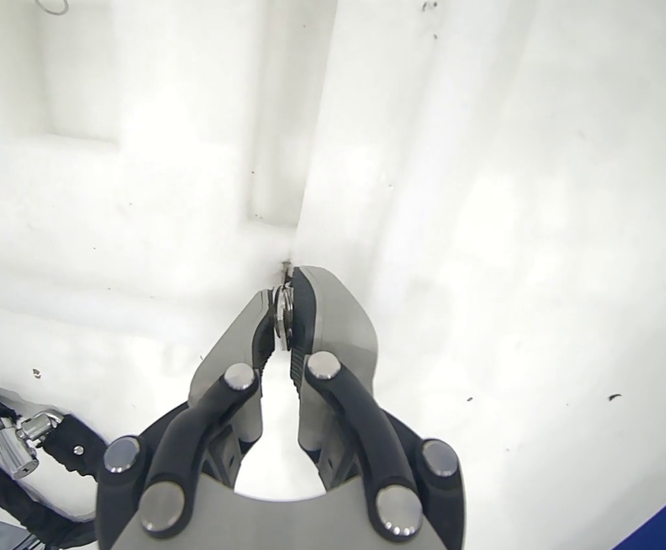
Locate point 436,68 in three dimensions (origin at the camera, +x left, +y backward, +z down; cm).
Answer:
(-4.1, -13.2, -8.3)

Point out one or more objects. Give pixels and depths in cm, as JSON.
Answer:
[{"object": "small silver key", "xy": [280, 309], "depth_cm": 11.4}]

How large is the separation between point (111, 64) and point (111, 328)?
0.14m

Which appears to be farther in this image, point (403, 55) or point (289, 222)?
point (289, 222)

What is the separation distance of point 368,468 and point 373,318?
0.389 ft

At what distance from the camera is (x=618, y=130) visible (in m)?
0.14

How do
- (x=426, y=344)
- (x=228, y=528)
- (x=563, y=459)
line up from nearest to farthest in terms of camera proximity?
(x=228, y=528)
(x=426, y=344)
(x=563, y=459)

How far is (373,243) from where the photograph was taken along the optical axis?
162 mm

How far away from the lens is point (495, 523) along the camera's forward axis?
0.27 meters

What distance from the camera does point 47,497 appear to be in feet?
0.86

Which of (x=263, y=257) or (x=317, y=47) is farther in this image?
(x=263, y=257)

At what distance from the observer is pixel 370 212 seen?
156 millimetres

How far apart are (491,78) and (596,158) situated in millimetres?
62

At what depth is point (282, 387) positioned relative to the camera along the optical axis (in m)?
0.20

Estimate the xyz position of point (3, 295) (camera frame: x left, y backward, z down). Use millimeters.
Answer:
(203, -162, 12)

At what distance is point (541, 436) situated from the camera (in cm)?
22.4

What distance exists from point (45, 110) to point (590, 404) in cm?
35.3

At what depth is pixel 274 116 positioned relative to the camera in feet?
0.46
